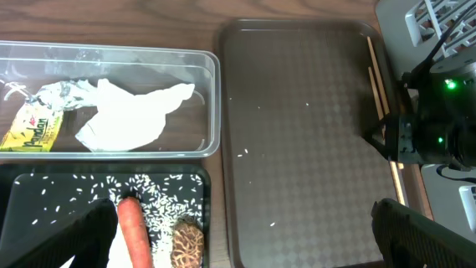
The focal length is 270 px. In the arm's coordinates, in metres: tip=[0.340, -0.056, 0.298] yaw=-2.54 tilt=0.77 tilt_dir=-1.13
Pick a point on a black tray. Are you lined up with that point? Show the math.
Black tray: at (14, 202)
Where the gripper would land if lowered straight down: (211, 205)
Gap right in the picture ≈ -0.252 m
Gap up in the picture ≈ 0.000 m
Picture right, in the arm's axes = (cos(yaw), sin(yaw)) = (cos(-2.54), sin(-2.54)) = (-0.824, -0.566)
Picture up, in the arm's axes = (-sin(yaw), cos(yaw)) = (0.566, -0.824)
Move = gap right × picture right + gap up × picture up = -0.252 × (-0.824, -0.566) + 0.000 × (0.566, -0.824) = (0.208, 0.143) m
Goal = tip + move = (0.340, -0.056) + (0.208, 0.143) = (0.548, 0.087) m
Length of the move = √(0.208² + 0.143²) = 0.252 m
Lined up (within 0.02 m)? 0.252 ≥ 0.02, so no
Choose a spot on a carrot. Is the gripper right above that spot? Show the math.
Carrot: at (130, 209)
Where the gripper would land if lowered straight down: (211, 205)
Gap right in the picture ≈ -0.102 m
Gap up in the picture ≈ -0.007 m
Picture right, in the arm's axes = (cos(yaw), sin(yaw)) = (cos(-2.54), sin(-2.54)) = (-0.824, -0.566)
Picture up, in the arm's axes = (-sin(yaw), cos(yaw)) = (0.566, -0.824)
Move = gap right × picture right + gap up × picture up = -0.102 × (-0.824, -0.566) + (-0.007) × (0.566, -0.824) = (0.080, 0.063) m
Goal = tip + move = (0.340, -0.056) + (0.080, 0.063) = (0.420, 0.007) m
Length of the move = √(0.080² + 0.063²) = 0.102 m
Lined up (within 0.02 m)? 0.102 ≥ 0.02, so no
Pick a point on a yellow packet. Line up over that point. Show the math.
Yellow packet: at (31, 135)
Where the gripper would land if lowered straight down: (211, 205)
Gap right in the picture ≈ -0.223 m
Gap up in the picture ≈ 0.078 m
Picture right, in the arm's axes = (cos(yaw), sin(yaw)) = (cos(-2.54), sin(-2.54)) = (-0.824, -0.566)
Picture up, in the arm's axes = (-sin(yaw), cos(yaw)) = (0.566, -0.824)
Move = gap right × picture right + gap up × picture up = -0.223 × (-0.824, -0.566) + 0.078 × (0.566, -0.824) = (0.228, 0.062) m
Goal = tip + move = (0.340, -0.056) + (0.228, 0.062) = (0.568, 0.006) m
Length of the move = √(0.228² + 0.062²) = 0.236 m
Already lined up (within 0.02 m)? 0.236 ≥ 0.02, so no
